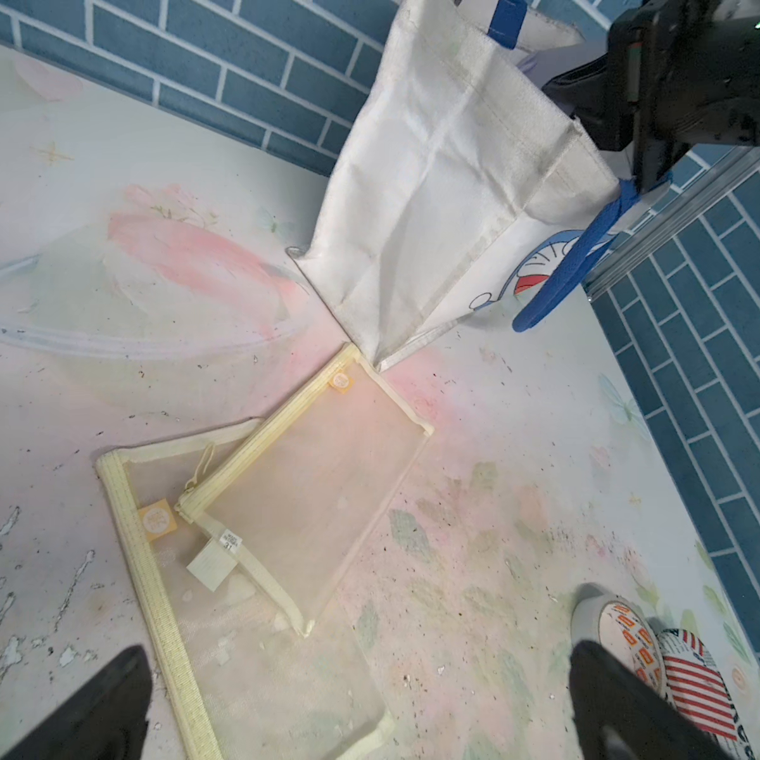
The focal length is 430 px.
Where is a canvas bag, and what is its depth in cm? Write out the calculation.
Location: (472, 183)
Endpoints: (327, 304), (541, 92)
Span in the image = sqrt((541 - 327)^2 + (304 - 92)^2) = 301 px
Actual span ≈ 24.1 cm
Depth = focal length * actual span / span in the image = 430 * 24.1 / 301 = 34.4 cm
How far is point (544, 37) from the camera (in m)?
0.446
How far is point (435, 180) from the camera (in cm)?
33.4
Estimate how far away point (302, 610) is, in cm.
29.4
